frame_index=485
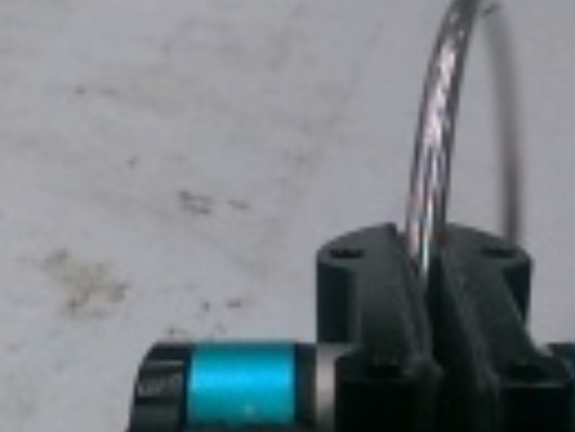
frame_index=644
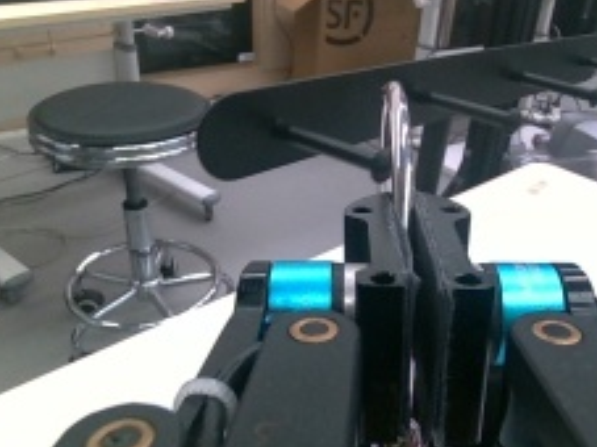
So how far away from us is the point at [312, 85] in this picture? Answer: around 17.0 centimeters
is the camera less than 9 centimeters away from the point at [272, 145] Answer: no
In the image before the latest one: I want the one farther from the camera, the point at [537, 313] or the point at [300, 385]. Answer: the point at [537, 313]
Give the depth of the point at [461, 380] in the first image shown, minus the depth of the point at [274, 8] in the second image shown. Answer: -253.7 centimeters
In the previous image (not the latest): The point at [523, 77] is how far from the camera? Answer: around 23.8 centimeters
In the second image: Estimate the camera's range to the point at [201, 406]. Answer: around 6.8 centimeters
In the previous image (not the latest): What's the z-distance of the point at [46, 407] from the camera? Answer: around 18.0 centimeters
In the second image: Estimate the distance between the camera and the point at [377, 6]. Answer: around 245.5 centimeters
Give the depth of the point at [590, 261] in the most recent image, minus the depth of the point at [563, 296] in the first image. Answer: 26.3 centimeters
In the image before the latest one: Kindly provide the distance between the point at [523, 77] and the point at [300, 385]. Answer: around 16.9 centimeters
